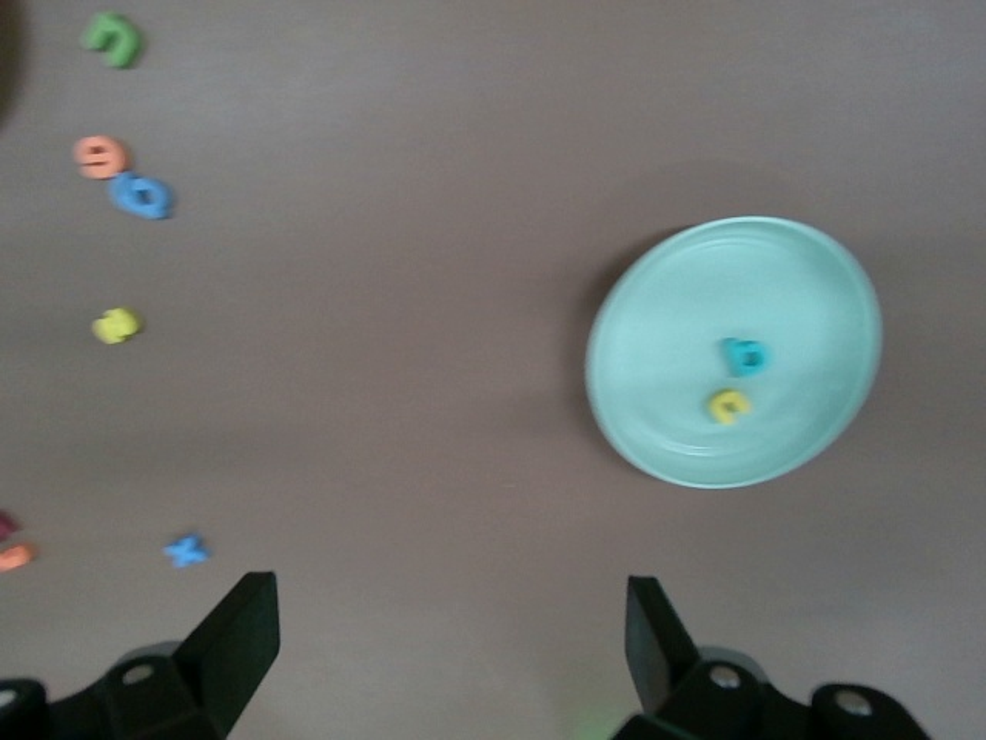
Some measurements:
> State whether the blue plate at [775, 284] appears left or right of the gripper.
right
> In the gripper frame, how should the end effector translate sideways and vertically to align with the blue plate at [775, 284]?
0.207 m to the right and 0.091 m up
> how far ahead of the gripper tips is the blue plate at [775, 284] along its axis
about 0.260 m
